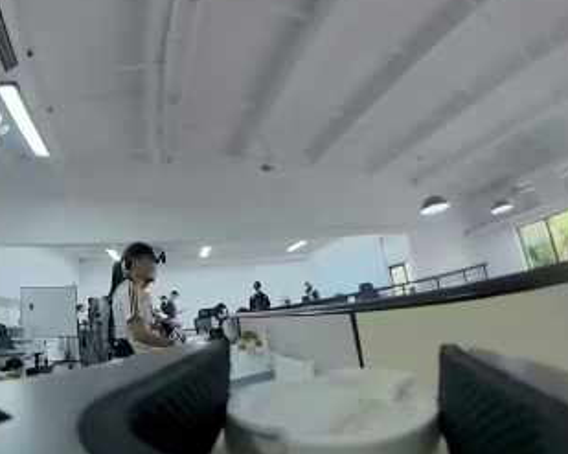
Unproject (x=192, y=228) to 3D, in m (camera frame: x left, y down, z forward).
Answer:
(1.388, 0.035, 4.182)

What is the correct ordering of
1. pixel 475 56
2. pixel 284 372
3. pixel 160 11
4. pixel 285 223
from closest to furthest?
pixel 284 372 → pixel 160 11 → pixel 475 56 → pixel 285 223

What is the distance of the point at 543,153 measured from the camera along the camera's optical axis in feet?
13.13

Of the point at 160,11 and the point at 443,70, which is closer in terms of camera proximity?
the point at 160,11

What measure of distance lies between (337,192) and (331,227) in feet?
2.21

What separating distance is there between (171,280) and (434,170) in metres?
5.30

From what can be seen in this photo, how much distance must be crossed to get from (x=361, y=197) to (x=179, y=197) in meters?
3.15

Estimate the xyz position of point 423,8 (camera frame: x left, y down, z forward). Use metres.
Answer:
(-1.411, -2.354, 2.210)

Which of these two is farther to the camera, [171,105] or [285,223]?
[285,223]

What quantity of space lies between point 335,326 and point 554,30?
4.37 meters

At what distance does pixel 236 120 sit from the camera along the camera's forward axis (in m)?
3.84

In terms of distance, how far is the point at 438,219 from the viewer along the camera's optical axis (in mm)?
5219

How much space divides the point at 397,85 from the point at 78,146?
15.024 feet

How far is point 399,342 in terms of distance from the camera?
752 mm

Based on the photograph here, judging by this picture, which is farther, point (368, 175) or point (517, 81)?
point (368, 175)

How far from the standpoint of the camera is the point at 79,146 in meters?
3.55

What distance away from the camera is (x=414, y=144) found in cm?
426.8

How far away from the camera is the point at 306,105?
372.0cm

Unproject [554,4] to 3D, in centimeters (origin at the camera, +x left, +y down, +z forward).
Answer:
(-297.6, -256.5, 166.1)

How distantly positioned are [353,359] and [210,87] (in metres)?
3.31

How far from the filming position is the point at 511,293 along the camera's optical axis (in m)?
0.46

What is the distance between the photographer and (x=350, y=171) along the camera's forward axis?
5.07 meters

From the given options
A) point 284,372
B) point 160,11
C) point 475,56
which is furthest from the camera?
point 475,56
